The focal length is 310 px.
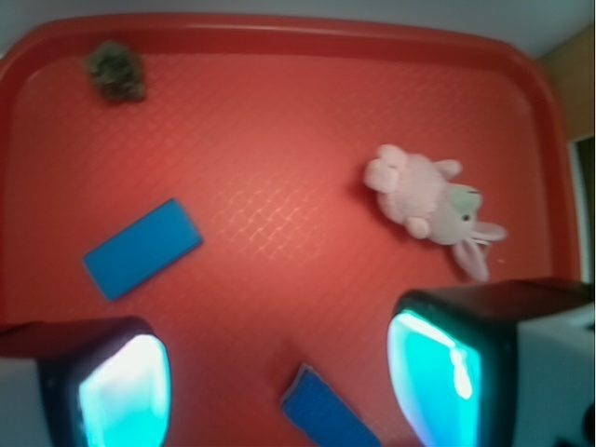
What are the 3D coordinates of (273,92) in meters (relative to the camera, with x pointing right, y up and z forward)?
(-0.007, 0.091, 0.205)

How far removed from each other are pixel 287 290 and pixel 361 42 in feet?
0.58

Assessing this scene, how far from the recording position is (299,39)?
0.666ft

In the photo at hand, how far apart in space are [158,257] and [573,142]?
12.53 inches

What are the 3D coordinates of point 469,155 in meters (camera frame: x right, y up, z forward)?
(0.139, 0.054, 0.222)

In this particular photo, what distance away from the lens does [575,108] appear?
0.687 ft

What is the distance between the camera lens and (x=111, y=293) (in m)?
0.17

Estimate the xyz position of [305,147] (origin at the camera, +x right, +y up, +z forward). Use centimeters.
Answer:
(1.5, 5.4, 20.5)

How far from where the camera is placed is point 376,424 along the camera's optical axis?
0.20m

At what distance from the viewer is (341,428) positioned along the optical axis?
180 millimetres

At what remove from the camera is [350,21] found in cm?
20.6

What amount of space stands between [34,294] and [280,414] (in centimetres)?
16.5

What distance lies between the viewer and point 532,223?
0.737 ft

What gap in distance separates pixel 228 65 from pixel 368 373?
0.22 meters

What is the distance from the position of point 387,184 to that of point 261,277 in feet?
0.31

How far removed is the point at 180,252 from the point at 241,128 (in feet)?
0.29

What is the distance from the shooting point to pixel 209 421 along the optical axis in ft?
0.59

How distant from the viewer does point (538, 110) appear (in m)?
0.23
